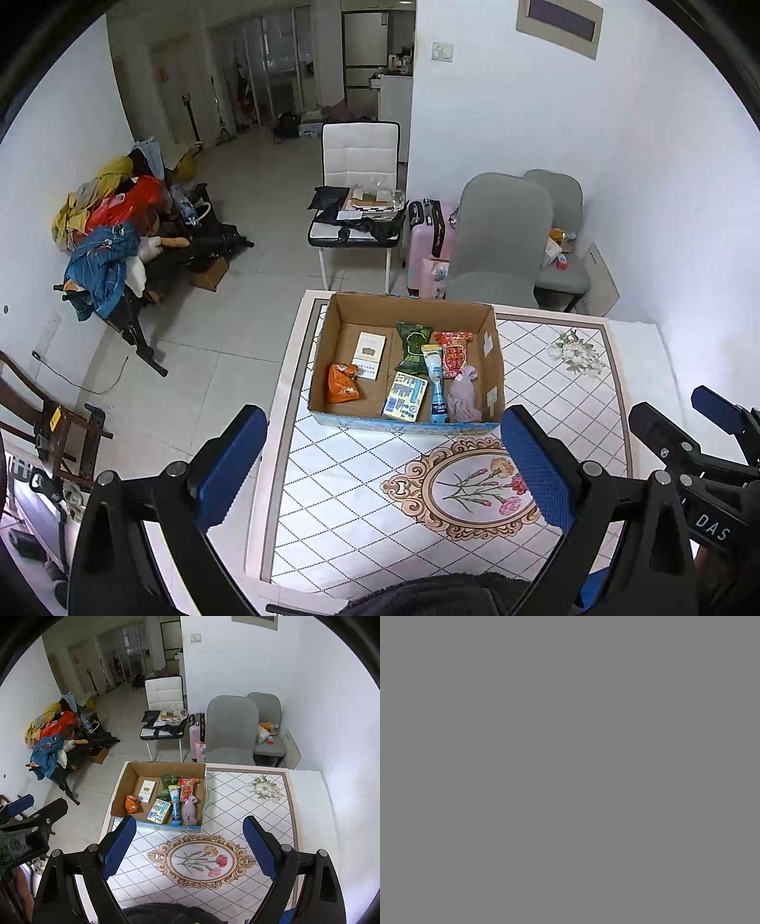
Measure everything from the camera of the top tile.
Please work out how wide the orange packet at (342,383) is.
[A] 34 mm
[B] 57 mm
B
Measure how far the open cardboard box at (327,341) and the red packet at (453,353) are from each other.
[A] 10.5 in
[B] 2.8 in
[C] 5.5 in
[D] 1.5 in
A
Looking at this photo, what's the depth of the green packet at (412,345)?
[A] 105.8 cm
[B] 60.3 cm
B
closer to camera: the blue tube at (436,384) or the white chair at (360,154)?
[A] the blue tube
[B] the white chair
A
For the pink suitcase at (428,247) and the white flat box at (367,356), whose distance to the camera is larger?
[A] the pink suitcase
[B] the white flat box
A
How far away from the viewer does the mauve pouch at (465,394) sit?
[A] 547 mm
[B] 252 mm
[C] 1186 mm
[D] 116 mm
A
